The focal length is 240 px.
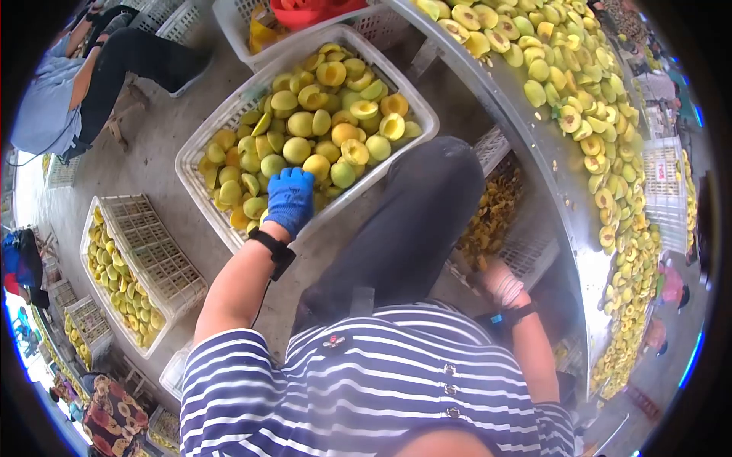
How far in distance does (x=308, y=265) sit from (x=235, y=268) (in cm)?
48.1

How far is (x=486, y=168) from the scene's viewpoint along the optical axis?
44.8cm

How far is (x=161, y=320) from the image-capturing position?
0.49m

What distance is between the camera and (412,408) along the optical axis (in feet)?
0.49

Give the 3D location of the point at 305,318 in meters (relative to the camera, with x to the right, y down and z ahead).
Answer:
(-0.089, 0.150, 0.374)

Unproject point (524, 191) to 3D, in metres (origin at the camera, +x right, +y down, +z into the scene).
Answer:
(0.667, -0.157, 0.757)

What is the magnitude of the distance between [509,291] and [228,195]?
0.62 m

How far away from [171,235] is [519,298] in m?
1.07

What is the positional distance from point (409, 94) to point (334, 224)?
1.483 ft

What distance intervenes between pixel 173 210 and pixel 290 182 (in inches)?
24.77

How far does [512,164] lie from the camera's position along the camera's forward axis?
29.35 inches

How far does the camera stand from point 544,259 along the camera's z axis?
0.51m

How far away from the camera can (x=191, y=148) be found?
1.383ft

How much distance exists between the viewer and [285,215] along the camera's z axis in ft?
1.28

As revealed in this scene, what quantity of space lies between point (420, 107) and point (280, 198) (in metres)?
0.34

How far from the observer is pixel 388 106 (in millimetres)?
471

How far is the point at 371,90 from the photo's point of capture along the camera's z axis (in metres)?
0.45

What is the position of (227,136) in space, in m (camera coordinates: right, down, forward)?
(-0.308, -0.222, 0.462)
